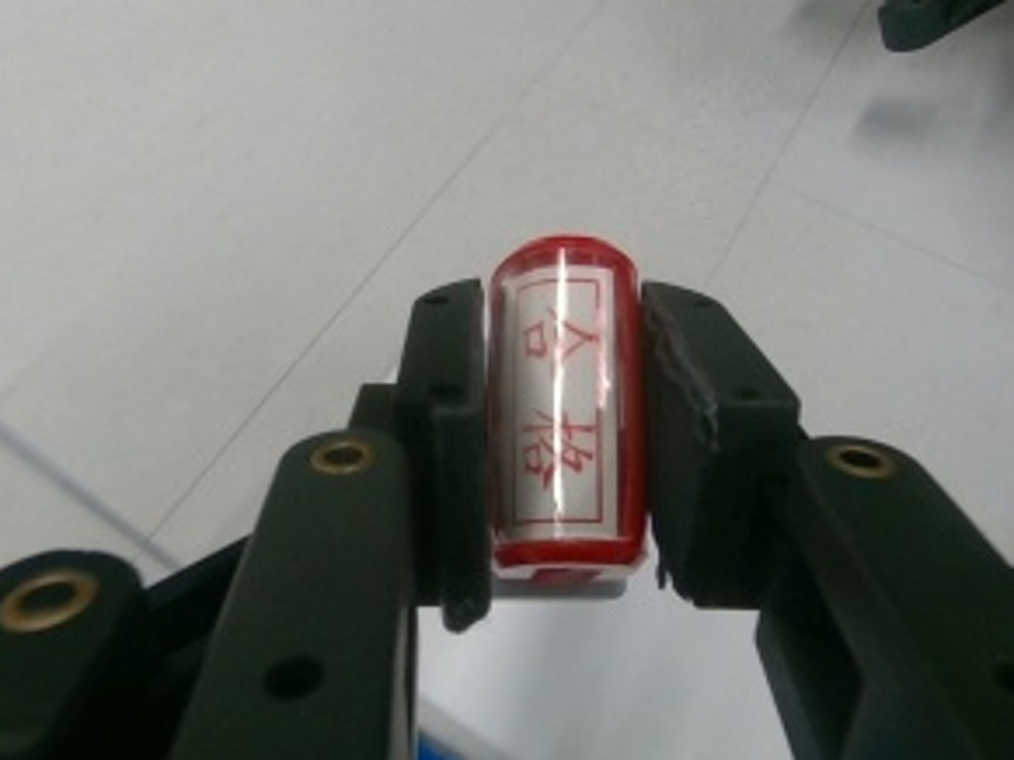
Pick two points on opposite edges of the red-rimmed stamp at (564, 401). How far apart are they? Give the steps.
Real size ≈ 4.7 cm
Edges: (559, 238), (570, 569)
Apparent size = √((570 - 559)² + (569 - 238)²) = 331 px
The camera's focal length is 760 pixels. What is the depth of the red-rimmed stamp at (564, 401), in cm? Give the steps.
Distance from the camera = focal length · real size / apparent size = 760 · 4.7 / 331 = 10.8 cm
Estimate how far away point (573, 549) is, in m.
0.099
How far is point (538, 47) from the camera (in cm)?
28.9
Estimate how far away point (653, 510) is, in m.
0.102
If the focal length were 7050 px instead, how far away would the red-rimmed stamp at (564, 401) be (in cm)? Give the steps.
Distance from the camera = focal length · real size / apparent size = 7050 · 4.7 / 331 = 100.1 cm
